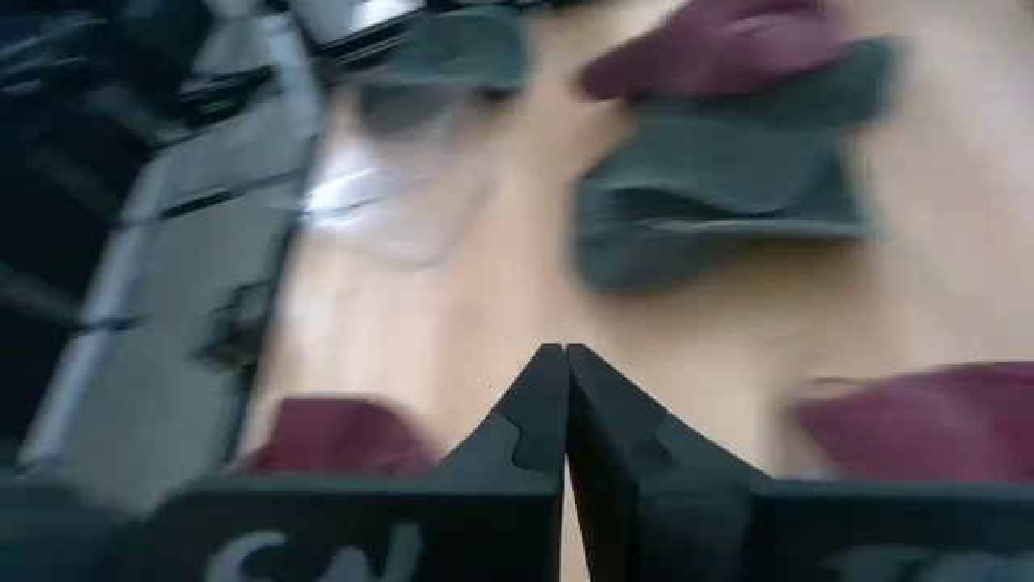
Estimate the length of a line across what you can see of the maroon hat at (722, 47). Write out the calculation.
Real size: about 16.0 cm
Edges: (612, 51), (843, 43)
Size in the image = sqrt((843 - 612)^2 + (51 - 43)^2) = 231 px
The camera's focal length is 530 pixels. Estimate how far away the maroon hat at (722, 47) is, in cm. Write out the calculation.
Depth = focal length * real size / size in the image = 530 * 16.0 / 231 = 36.7 cm
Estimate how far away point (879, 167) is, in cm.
38.8
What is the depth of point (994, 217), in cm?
34.1
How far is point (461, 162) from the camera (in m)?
0.565
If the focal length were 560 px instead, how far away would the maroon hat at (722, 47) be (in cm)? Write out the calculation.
Depth = focal length * real size / size in the image = 560 * 16.0 / 231 = 38.8 cm
